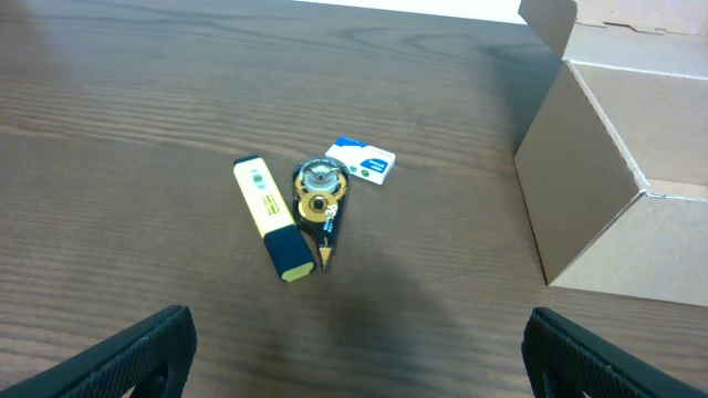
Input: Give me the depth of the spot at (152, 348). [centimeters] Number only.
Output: 7.7
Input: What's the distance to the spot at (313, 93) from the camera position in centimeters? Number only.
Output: 38.5
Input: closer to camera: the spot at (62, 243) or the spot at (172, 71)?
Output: spot at (62, 243)
